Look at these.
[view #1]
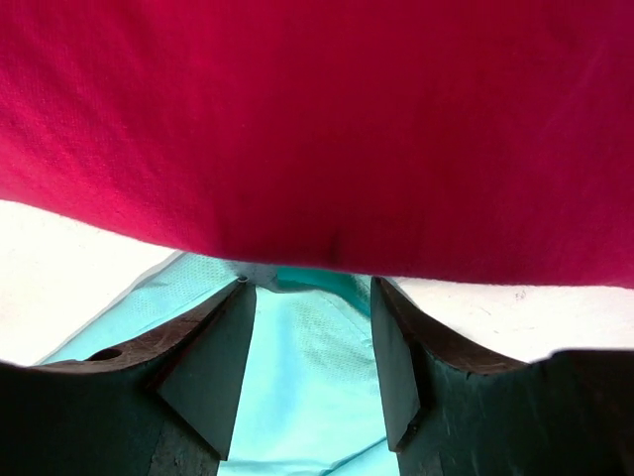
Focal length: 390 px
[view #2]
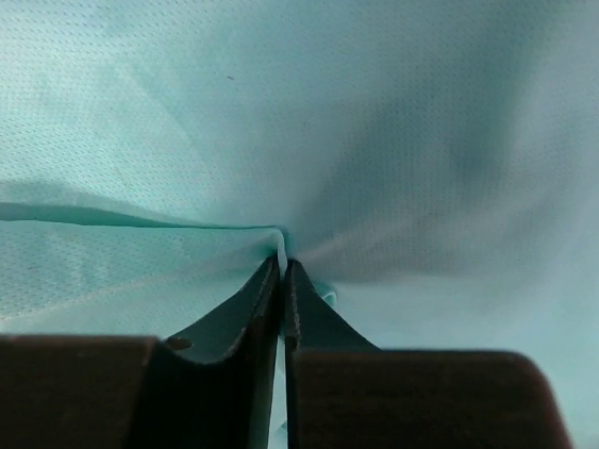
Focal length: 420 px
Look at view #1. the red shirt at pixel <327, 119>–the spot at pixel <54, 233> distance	142 mm.
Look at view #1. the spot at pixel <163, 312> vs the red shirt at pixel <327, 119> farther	The spot at pixel <163, 312>.
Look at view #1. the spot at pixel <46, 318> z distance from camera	223 mm.
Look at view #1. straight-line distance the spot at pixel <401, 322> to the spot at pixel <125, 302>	153 mm.
